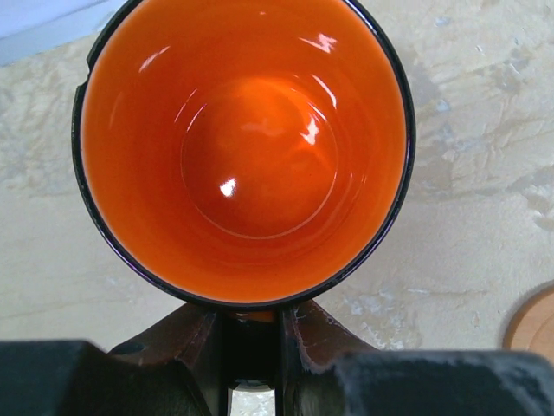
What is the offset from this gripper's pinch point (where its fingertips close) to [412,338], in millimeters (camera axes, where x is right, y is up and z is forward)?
(88, -50, 70)

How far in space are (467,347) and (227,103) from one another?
191mm

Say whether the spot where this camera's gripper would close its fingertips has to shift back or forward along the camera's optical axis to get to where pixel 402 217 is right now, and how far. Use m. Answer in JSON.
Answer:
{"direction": "forward", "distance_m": 0.076}

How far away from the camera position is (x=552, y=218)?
0.693ft

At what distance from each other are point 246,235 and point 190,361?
0.081 meters

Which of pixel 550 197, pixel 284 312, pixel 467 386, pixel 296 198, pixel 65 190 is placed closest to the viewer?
pixel 467 386

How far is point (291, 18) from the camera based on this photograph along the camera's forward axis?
0.106m

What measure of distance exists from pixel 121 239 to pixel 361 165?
74mm

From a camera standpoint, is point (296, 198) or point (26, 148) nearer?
point (296, 198)

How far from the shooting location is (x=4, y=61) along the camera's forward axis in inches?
10.76

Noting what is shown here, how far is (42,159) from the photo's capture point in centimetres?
26.2

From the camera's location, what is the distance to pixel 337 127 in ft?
0.421

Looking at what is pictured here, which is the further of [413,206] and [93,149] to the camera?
[413,206]

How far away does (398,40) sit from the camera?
0.760 ft

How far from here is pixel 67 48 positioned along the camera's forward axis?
26.5 cm

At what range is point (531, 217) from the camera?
0.699 ft

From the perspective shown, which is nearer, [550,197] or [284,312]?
[284,312]

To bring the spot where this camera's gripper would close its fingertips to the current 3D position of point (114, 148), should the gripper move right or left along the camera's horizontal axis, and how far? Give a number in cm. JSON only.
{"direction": "left", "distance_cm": 3.8}

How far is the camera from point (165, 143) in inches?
5.07

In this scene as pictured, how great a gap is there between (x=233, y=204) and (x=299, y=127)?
0.038m

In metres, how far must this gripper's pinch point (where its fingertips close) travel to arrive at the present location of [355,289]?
0.097

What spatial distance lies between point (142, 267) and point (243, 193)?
0.182ft

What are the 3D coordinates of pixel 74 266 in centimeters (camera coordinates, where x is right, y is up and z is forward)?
(-13.8, -4.0, 25.2)

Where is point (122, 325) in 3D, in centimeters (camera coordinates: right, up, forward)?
(-10.2, -7.8, 24.4)

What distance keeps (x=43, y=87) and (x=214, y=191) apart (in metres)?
0.207

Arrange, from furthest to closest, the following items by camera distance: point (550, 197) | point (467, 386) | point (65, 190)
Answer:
point (65, 190)
point (550, 197)
point (467, 386)

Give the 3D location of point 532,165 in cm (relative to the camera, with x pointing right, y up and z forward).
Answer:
(14.9, 2.4, 21.5)
